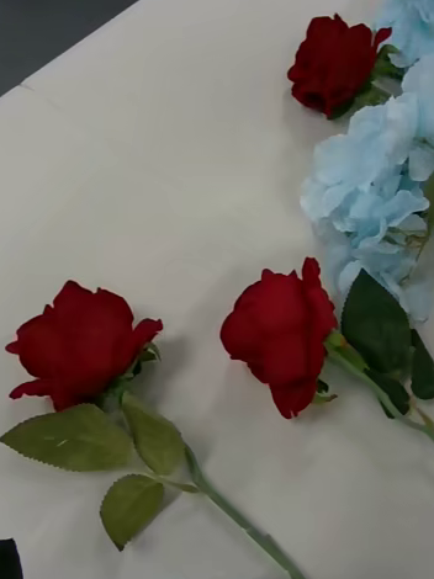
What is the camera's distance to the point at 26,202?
0.40 meters

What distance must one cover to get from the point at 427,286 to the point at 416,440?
0.12 meters

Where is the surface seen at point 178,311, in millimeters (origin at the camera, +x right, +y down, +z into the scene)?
(-28, 16, 359)

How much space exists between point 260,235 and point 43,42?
1.63 metres

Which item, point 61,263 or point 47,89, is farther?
point 47,89

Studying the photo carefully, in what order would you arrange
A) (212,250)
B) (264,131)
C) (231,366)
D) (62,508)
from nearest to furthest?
(62,508) → (231,366) → (212,250) → (264,131)

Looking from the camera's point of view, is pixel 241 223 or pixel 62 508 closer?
pixel 62 508

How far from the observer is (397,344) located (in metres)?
0.32

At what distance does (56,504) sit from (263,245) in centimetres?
23.5

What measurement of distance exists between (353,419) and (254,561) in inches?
4.36

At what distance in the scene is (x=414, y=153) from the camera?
1.004ft

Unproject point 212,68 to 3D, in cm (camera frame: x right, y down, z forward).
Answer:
(-0.4, -21.5, 48.0)

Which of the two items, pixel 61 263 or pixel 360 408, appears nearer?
pixel 360 408

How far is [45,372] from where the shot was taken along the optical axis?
0.29 metres

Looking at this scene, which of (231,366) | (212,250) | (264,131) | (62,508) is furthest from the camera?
(264,131)

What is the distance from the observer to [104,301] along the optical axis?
1.006 feet

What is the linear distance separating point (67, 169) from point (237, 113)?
0.526 ft

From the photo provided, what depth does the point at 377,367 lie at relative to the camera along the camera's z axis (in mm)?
318

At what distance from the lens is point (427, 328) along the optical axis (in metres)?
0.35

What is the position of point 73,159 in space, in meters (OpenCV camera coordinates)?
(-0.122, -0.111, 0.424)

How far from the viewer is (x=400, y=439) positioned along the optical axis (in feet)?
1.04

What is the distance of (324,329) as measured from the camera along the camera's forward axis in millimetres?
279

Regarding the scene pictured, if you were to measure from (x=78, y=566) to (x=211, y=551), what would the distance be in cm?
7.9
